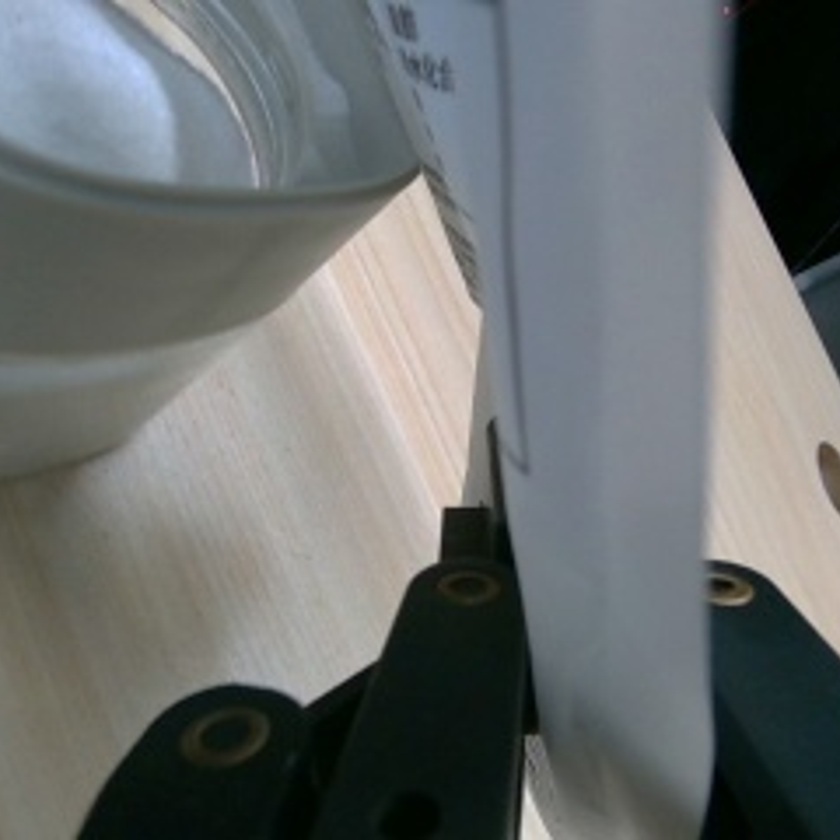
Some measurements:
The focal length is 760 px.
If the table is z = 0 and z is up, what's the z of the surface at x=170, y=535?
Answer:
0 millimeters
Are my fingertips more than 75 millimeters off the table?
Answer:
yes
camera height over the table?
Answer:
165 millimeters
